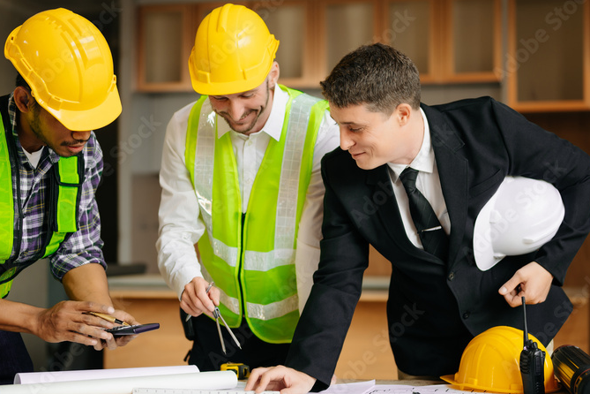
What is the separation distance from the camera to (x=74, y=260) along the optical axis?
83.8 inches

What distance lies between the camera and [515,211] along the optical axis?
184cm

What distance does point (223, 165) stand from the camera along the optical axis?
86.8 inches

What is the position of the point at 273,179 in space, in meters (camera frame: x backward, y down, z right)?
(-2.18, -0.05, -0.06)

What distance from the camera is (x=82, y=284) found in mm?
2110

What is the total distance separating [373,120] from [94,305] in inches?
29.9

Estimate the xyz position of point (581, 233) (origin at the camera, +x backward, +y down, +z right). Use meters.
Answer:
(-1.91, 0.09, 0.70)

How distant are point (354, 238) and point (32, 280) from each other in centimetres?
379

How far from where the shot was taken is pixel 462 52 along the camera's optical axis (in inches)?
197

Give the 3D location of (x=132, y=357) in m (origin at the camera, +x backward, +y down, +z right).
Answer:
(-4.11, 0.83, -0.85)

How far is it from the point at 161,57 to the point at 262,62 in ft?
11.4

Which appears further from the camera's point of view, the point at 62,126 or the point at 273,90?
the point at 273,90

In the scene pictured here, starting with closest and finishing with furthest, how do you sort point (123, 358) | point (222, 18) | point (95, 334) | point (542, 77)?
point (95, 334) < point (222, 18) < point (123, 358) < point (542, 77)

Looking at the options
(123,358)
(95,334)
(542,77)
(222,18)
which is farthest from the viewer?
(542,77)

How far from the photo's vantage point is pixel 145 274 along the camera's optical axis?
491 centimetres

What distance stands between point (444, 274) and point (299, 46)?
3.56m

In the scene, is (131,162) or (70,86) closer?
(70,86)

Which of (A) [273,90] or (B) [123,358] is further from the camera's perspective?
(B) [123,358]

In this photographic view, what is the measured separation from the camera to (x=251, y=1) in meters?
5.24

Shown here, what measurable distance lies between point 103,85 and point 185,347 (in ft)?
7.86

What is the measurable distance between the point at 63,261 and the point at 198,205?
1.32 ft

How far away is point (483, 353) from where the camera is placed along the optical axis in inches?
69.0

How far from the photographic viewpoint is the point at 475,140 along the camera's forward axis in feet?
6.25
